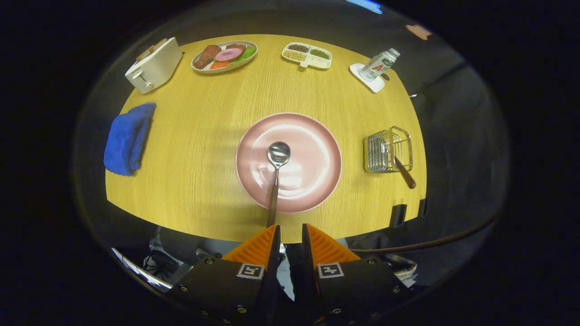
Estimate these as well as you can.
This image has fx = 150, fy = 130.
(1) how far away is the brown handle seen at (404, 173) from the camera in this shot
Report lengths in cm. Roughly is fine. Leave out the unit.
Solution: 20
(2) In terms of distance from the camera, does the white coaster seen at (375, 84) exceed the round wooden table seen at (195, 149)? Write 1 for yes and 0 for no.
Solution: 1
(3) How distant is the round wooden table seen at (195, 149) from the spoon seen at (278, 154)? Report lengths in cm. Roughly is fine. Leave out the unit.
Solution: 17
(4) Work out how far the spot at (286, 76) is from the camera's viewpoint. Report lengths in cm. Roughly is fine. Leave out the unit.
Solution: 32
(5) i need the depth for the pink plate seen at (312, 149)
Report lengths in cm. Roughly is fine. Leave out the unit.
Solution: 30
